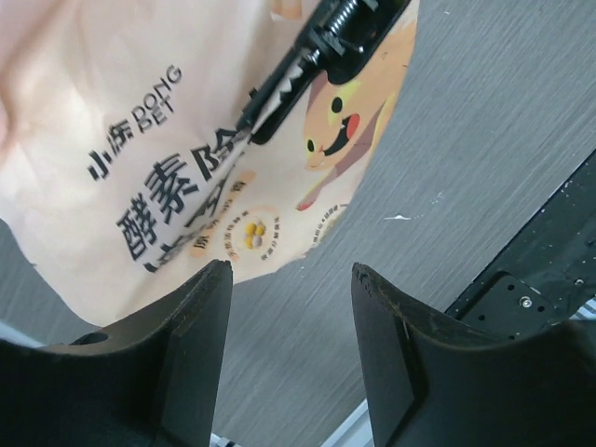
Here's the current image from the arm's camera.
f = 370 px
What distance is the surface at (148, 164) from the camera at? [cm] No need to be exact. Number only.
15
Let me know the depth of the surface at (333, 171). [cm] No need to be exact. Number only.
23
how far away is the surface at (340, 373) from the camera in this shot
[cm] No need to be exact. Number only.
39
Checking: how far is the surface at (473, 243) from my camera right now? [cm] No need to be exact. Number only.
34
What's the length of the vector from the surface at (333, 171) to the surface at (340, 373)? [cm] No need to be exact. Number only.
25
